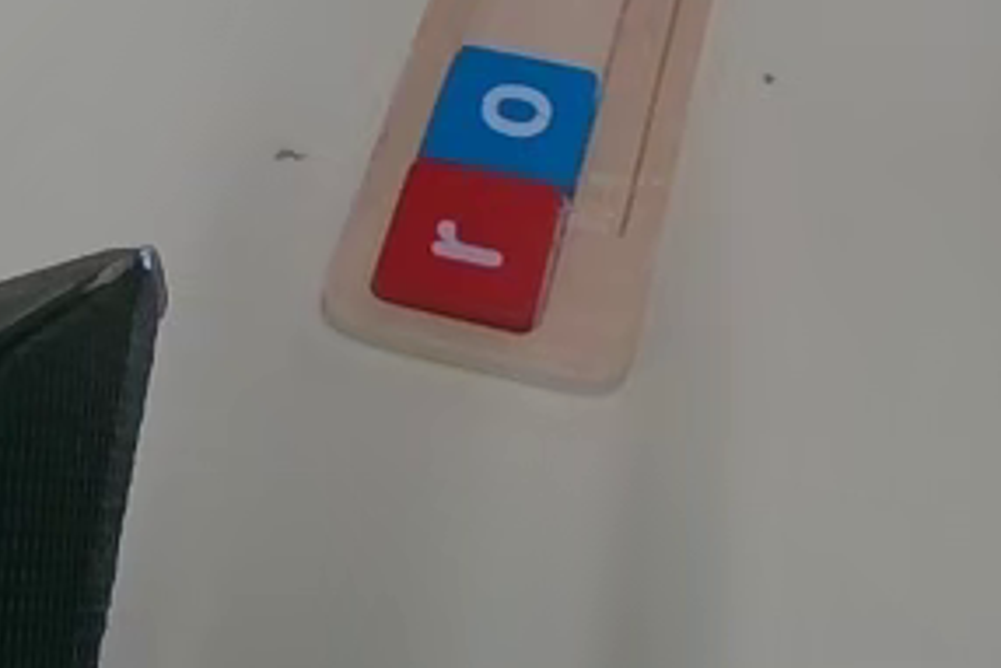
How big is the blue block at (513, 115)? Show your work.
Real size ≈ 3.3 cm
Edges: (439, 95), (588, 135)
Size in pixels = √((588 - 439)² + (135 - 95)²) = 154 px
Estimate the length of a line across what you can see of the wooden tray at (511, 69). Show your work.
Real size ≈ 6.3 cm
Edges: (413, 48), (686, 107)
Size in pixels = √((686 - 413)² + (107 - 48)²) = 279 px
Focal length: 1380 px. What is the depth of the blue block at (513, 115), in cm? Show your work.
Distance = focal length × real size / size in pixels = 1380 × 3.3 / 154 = 29.6 cm
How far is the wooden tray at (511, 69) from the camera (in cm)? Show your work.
Distance = focal length × real size / size in pixels = 1380 × 6.3 / 279 = 31.2 cm
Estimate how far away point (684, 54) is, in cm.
31.2
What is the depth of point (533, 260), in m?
0.273
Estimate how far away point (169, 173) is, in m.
0.288
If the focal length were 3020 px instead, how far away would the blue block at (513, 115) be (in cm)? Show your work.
Distance = focal length × real size / size in pixels = 3020 × 3.3 / 154 = 64.7 cm
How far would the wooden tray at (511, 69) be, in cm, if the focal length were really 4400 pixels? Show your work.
Distance = focal length × real size / size in pixels = 4400 × 6.3 / 279 = 99.4 cm
